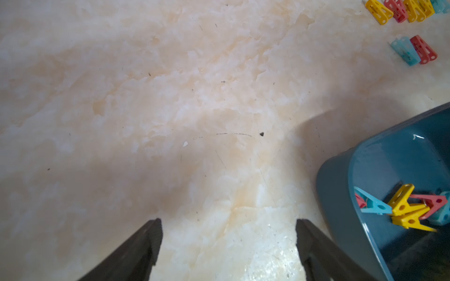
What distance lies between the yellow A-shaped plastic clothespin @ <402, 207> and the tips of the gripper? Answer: Approx. 26.1 cm.
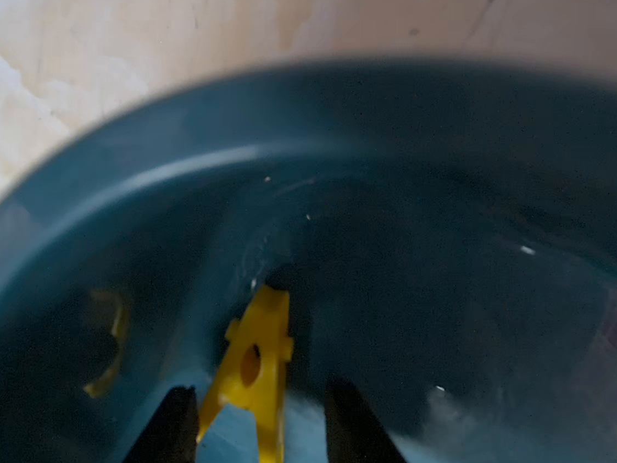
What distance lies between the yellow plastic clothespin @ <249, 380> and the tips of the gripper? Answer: Approx. 1.1 cm.
